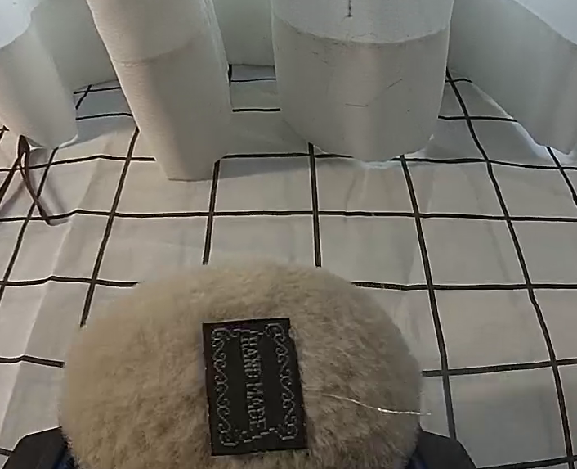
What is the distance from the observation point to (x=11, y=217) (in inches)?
9.00

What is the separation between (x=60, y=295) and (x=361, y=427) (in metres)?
0.160

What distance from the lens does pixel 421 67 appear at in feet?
0.698

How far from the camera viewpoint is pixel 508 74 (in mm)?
264

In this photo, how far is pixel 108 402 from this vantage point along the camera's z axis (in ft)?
0.264

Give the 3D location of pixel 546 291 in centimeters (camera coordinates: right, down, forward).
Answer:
(11.6, 2.3, 20.2)

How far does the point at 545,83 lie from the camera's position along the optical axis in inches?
9.46

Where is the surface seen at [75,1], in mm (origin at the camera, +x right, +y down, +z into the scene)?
(-127, -147, 266)

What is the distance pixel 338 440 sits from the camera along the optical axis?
3.12 inches

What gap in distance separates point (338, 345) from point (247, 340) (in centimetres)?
1.7

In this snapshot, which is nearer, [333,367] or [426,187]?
[333,367]

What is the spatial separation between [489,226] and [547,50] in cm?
10.3

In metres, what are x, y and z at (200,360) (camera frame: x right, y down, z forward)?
(-0.015, 0.022, 0.084)

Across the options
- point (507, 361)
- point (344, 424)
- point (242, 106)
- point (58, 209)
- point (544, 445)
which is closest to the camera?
point (344, 424)

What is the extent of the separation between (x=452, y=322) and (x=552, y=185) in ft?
0.369

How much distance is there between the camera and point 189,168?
0.238 meters

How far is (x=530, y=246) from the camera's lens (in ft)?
0.715

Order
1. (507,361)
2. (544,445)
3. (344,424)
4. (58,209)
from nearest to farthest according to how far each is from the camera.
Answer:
1. (344,424)
2. (544,445)
3. (507,361)
4. (58,209)

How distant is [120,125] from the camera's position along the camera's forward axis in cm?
27.1

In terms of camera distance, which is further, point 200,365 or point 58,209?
point 58,209

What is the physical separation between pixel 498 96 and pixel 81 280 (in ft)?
0.838

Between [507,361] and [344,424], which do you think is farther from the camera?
[507,361]

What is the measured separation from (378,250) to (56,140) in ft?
0.606
